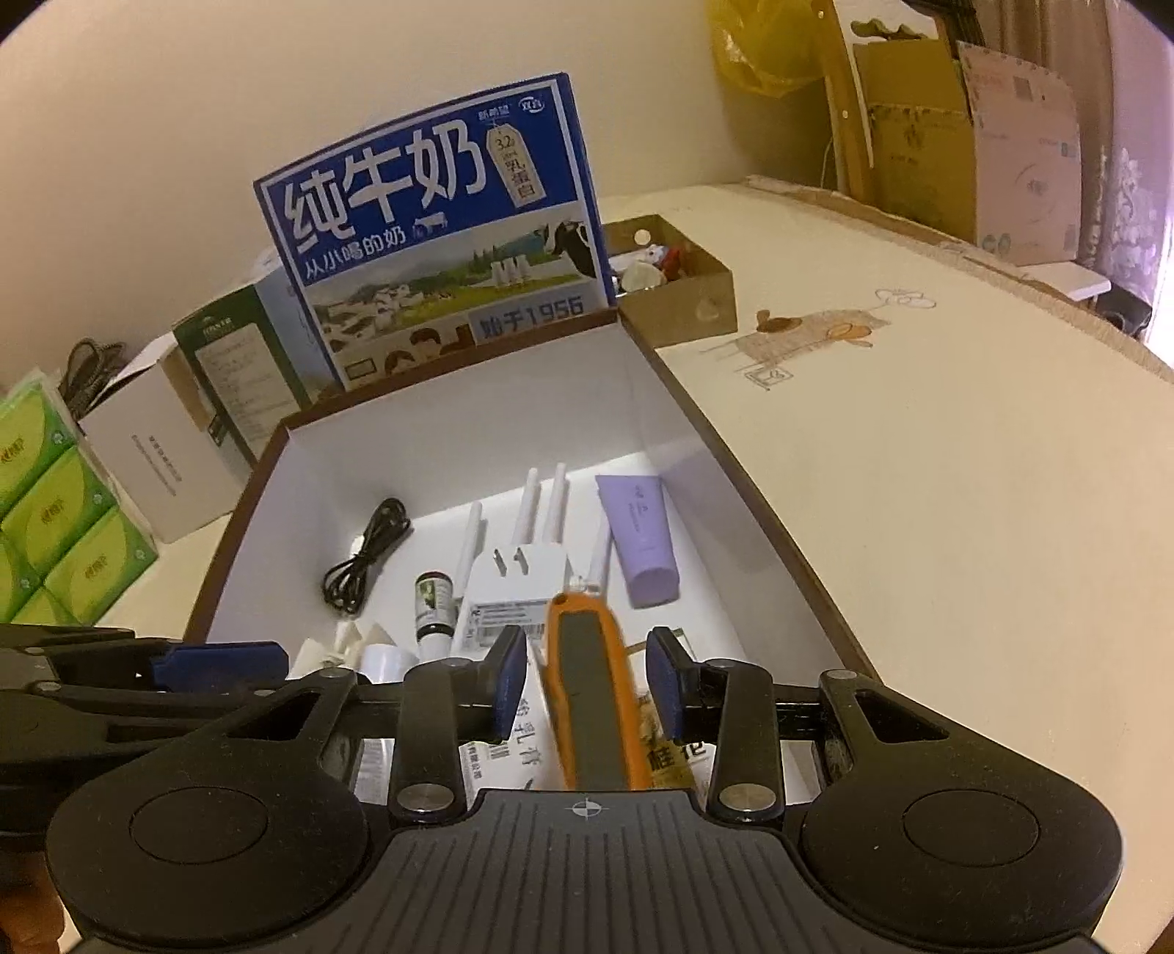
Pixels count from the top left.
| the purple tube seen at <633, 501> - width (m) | 0.032 |
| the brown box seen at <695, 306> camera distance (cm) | 50.8 |
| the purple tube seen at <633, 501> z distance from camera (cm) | 34.0 |
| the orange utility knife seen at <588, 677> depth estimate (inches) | 8.4 |
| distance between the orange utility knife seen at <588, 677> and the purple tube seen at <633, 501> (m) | 0.148 |
